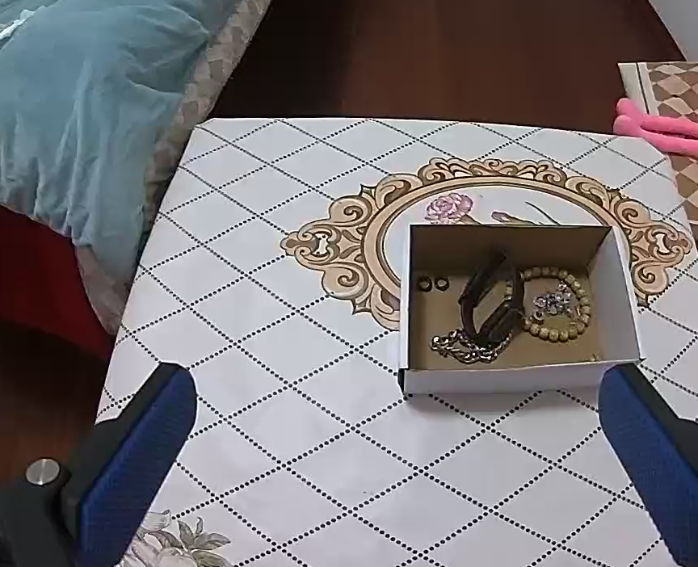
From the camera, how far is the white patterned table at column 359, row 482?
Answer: about 366 millimetres
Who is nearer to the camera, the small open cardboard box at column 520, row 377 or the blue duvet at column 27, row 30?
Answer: the small open cardboard box
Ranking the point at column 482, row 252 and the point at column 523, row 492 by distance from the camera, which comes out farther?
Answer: the point at column 482, row 252
